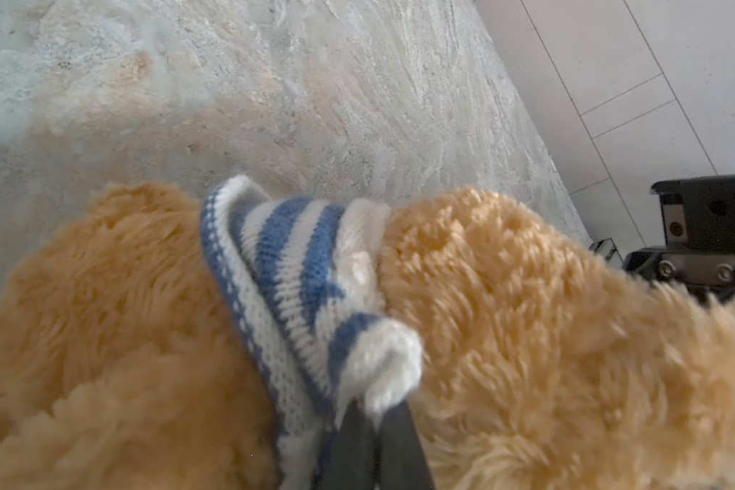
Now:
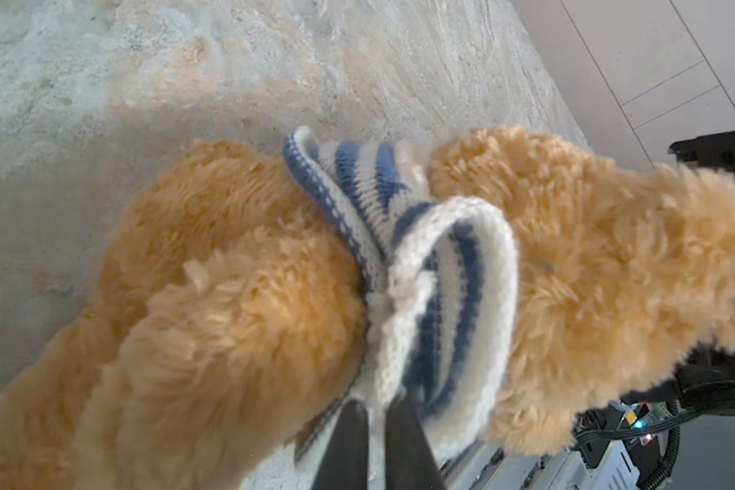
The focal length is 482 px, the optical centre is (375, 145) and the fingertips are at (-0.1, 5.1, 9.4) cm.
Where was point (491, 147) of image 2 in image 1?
[454, 238]
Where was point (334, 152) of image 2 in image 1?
[260, 229]
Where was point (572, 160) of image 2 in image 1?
[551, 268]
